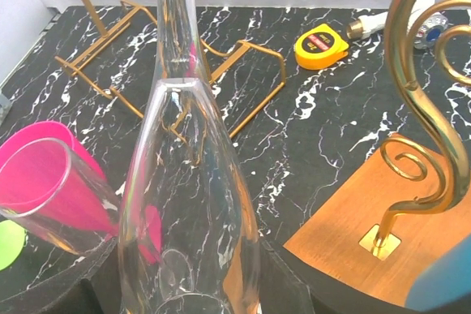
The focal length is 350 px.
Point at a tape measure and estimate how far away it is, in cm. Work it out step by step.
Pixel: (321, 46)
Endpoints: (296, 60), (340, 36)
Size in the image = √((340 - 296)² + (60 - 36)²) = 50 px
True size ≈ 6.0 cm
Depth = focal length × true size / size in the image = 350 × 6.0 / 50 = 42.0 cm
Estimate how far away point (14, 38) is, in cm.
76.3
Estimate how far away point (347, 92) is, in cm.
41.9
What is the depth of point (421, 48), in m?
0.409
